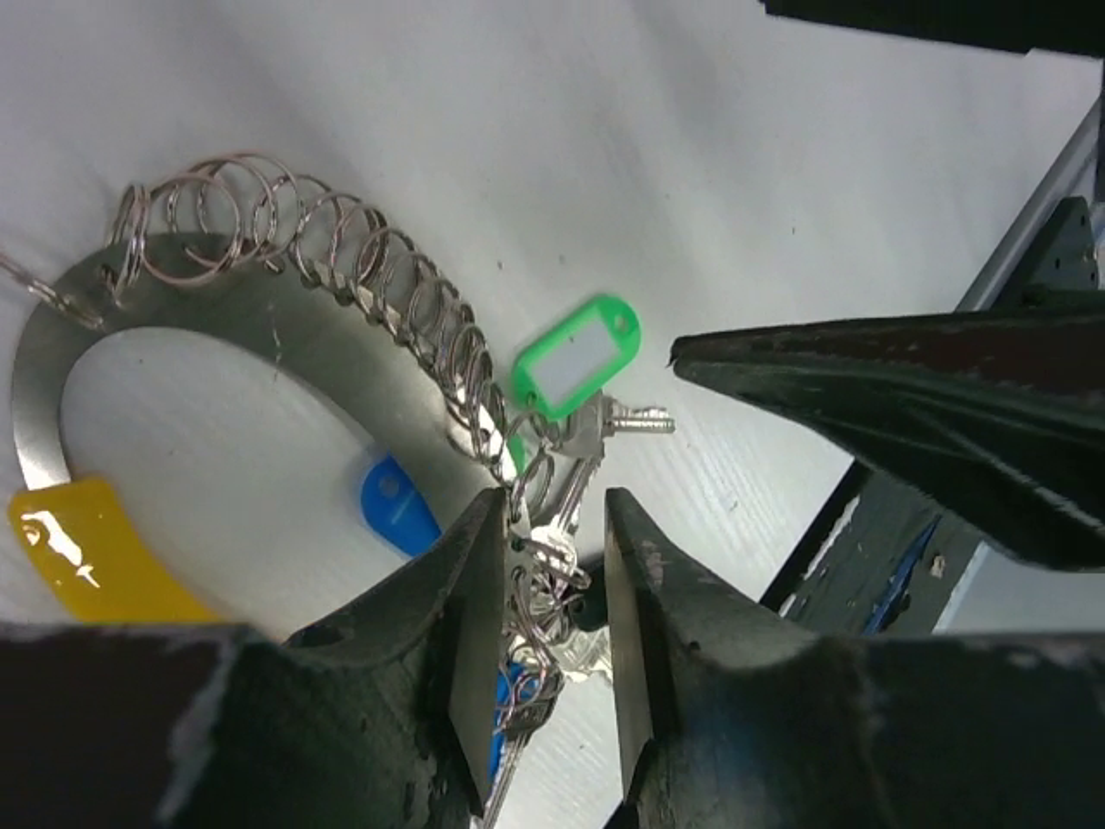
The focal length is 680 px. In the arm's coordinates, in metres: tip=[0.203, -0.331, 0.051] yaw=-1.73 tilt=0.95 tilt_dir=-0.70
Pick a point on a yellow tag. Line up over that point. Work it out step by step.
Yellow tag: at (75, 531)
Spot straight below the gripper: (468, 472)
Error right in the image ≈ -0.087 m
Error up in the image ≈ 0.000 m
Image right, in the arm's axes = (cos(yaw), sin(yaw)) = (cos(-1.73), sin(-1.73)) = (-0.159, -0.987)
Image up, in the arm's axes = (-sin(yaw), cos(yaw)) = (0.987, -0.159)
Move = error right · image right + error up · image up = -0.087 · (-0.159, -0.987) + 0.000 · (0.987, -0.159) = (0.014, 0.086) m
Target = tip + move = (0.203, -0.331) + (0.014, 0.086) = (0.217, -0.245) m
Distance to move = √(0.014² + 0.086²) = 0.087 m
Lined up to begin with (within 0.02 m)? 0.087 ≥ 0.02, so no
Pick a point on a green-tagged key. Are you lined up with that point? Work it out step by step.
Green-tagged key: at (593, 344)
Spot straight below the gripper: (468, 472)
Error right in the image ≈ 0.040 m
Error up in the image ≈ 0.034 m
Image right, in the arm's axes = (cos(yaw), sin(yaw)) = (cos(-1.73), sin(-1.73)) = (-0.159, -0.987)
Image up, in the arm's axes = (-sin(yaw), cos(yaw)) = (0.987, -0.159)
Move = error right · image right + error up · image up = 0.040 · (-0.159, -0.987) + 0.034 · (0.987, -0.159) = (0.027, -0.045) m
Target = tip + move = (0.203, -0.331) + (0.027, -0.045) = (0.230, -0.376) m
Distance to move = √(0.027² + (-0.045)²) = 0.052 m
Lined up (within 0.02 m)? 0.052 ≥ 0.02, so no
